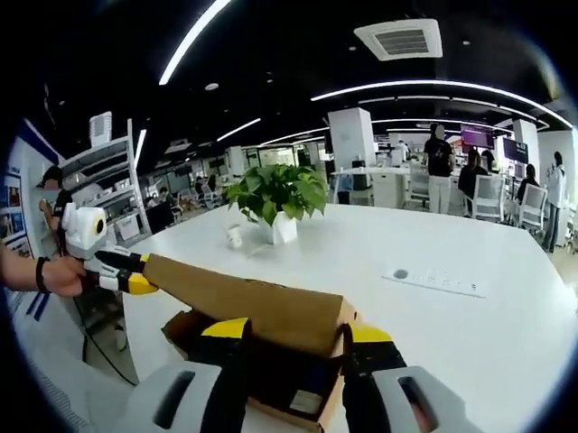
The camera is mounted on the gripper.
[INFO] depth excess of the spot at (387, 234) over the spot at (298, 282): 176 millimeters
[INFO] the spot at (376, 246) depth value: 594 millimeters
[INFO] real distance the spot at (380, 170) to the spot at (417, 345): 3398 millimeters
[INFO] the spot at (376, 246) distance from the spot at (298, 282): 293 millimeters
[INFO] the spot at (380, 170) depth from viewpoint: 3081 millimeters
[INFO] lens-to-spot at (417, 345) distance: 238 millimeters
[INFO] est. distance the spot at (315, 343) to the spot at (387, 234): 656 millimeters
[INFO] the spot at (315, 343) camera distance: 95 millimeters
